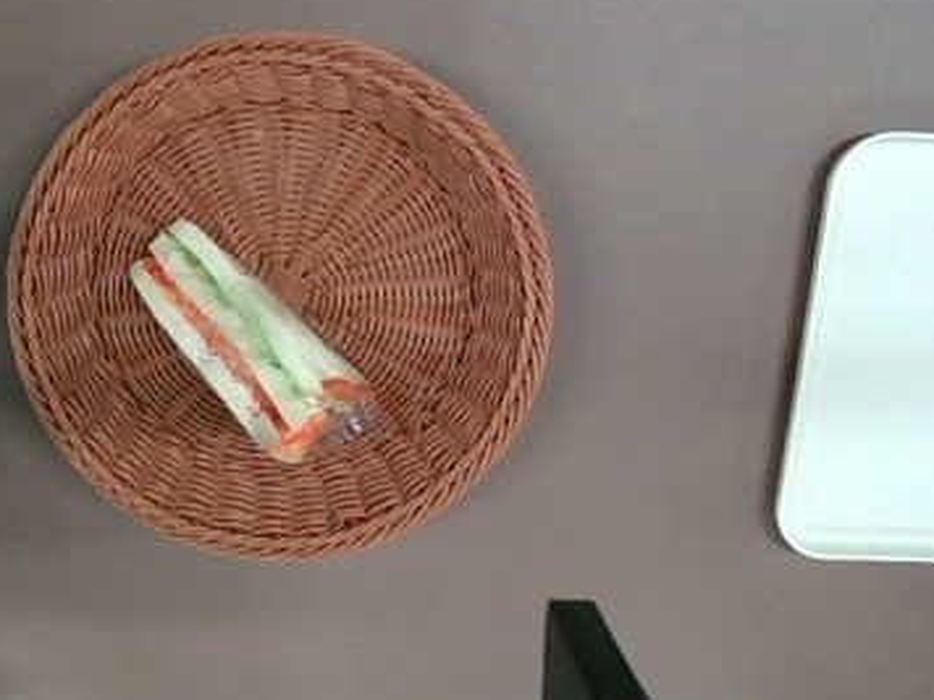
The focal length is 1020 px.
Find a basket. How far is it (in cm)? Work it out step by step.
Location: (400, 148)
Endpoints: (6, 296), (552, 296)
Size in the image = 552 - 6 = 546 px
Actual size ≈ 29.3 cm
Depth = focal length · actual size / size in the image = 1020 · 29.3 / 546 = 54.7 cm
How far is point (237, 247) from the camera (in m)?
0.58
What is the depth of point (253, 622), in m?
0.66
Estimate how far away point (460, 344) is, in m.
0.59
